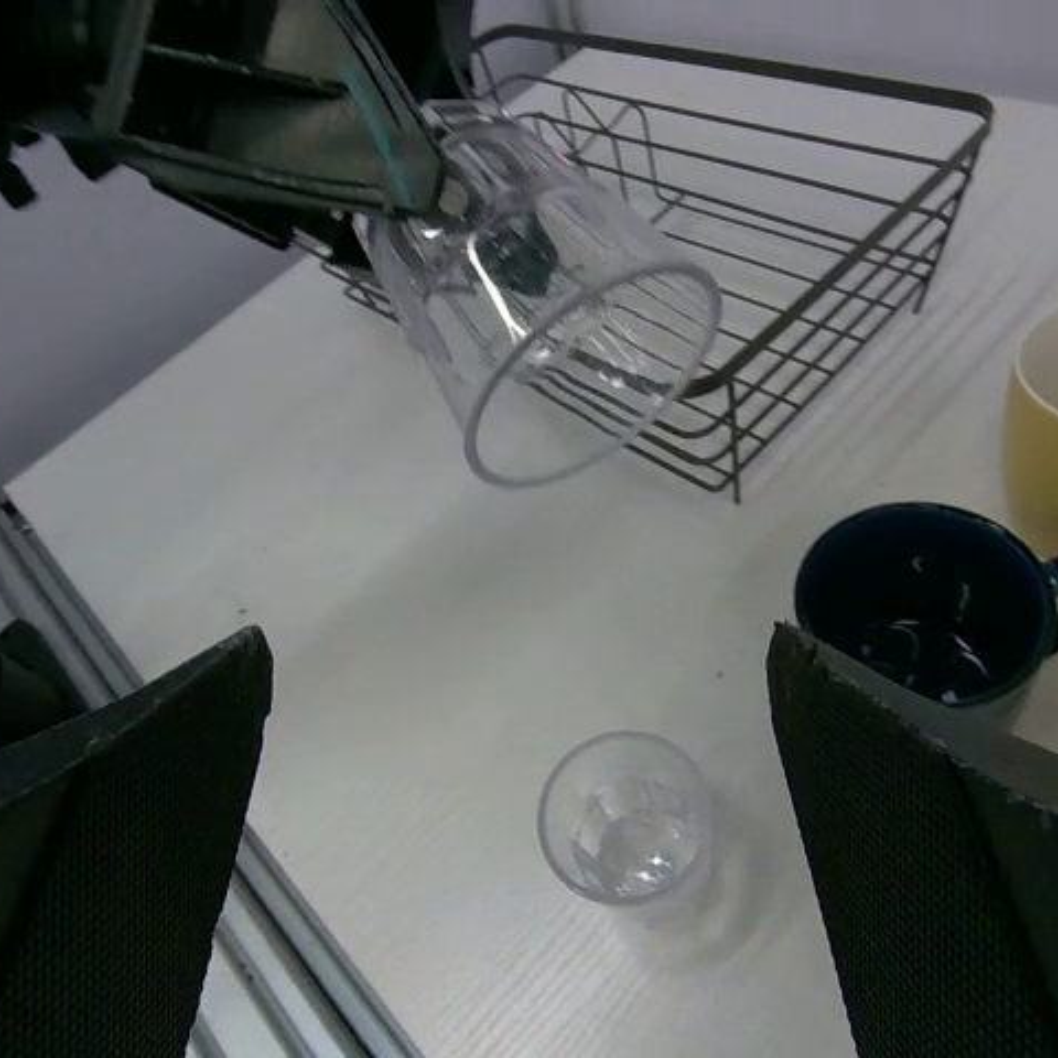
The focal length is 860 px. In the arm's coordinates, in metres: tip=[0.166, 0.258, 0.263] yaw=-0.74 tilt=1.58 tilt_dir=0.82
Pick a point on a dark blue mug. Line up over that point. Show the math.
Dark blue mug: at (920, 589)
Where the gripper would land: (705, 993)
Error right in the picture ≈ 0.114 m
Error up in the picture ≈ 0.133 m
Picture right, in the arm's axes = (cos(yaw), sin(yaw)) = (cos(-0.74), sin(-0.74)) = (0.738, -0.674)
Picture up, in the arm's axes = (-sin(yaw), cos(yaw)) = (0.674, 0.738)
Move = error right * picture right + error up * picture up = 0.114 * (0.738, -0.674) + 0.133 * (0.674, 0.738) = (0.174, 0.021) m
Goal = tip + move = (0.166, 0.258) + (0.174, 0.021) = (0.340, 0.279) m
Length of the move = sqrt(0.174^2 + 0.021^2) = 0.175 m
Lined up before the move (within 0.02 m)? 0.175 >= 0.02, so no
